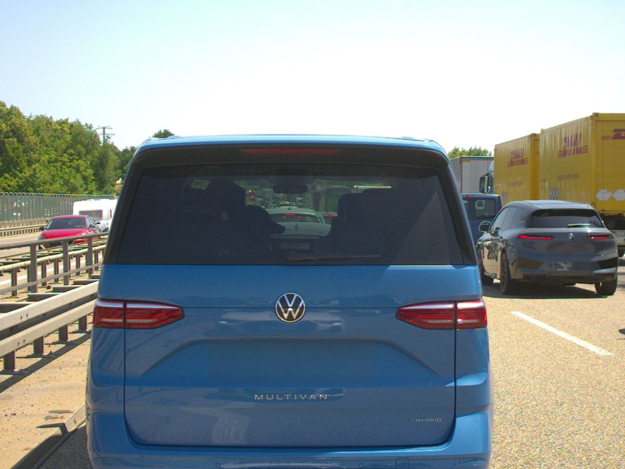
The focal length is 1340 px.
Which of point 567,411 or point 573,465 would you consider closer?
point 573,465

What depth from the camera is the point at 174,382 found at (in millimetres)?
5654

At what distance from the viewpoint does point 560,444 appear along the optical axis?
29.4 ft

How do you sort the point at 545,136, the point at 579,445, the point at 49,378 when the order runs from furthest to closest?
the point at 545,136, the point at 49,378, the point at 579,445

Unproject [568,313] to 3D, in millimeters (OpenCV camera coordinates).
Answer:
(3822, 1171, 19956)

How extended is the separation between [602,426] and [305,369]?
14.6 feet

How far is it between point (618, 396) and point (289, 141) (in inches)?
234

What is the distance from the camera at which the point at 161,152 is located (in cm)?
567

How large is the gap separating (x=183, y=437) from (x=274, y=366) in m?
0.49

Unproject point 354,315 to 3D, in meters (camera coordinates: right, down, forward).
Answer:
(0.18, 0.34, 5.62)

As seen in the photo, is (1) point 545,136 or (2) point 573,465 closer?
(2) point 573,465

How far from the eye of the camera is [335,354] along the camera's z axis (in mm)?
5688

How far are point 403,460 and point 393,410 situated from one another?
0.22 meters

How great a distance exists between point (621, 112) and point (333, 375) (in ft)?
102

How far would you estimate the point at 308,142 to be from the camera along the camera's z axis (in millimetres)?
6152

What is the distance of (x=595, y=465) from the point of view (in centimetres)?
807

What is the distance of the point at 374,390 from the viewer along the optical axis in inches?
222

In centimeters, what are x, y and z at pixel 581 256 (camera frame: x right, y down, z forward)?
(458, 38, 2283)

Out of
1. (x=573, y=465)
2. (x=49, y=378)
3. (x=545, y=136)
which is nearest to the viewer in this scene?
(x=573, y=465)

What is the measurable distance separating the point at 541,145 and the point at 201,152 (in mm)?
39783

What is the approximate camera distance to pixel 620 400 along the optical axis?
10809 millimetres

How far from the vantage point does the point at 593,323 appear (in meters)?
18.5

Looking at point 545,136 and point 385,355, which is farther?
point 545,136
